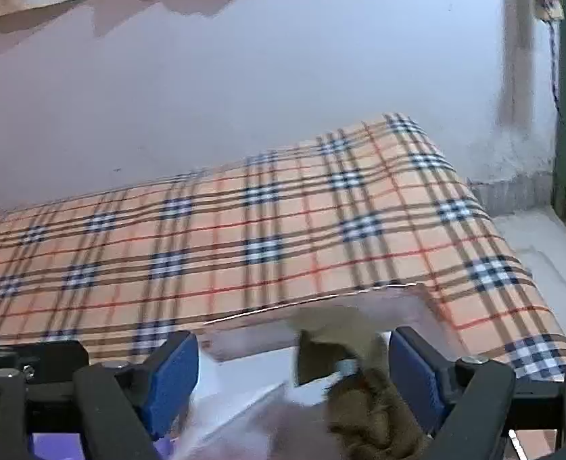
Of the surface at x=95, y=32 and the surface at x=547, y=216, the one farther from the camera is the surface at x=547, y=216.
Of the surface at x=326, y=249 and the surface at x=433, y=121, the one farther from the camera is the surface at x=433, y=121.
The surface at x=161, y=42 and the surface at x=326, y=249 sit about 69 cm from each other.
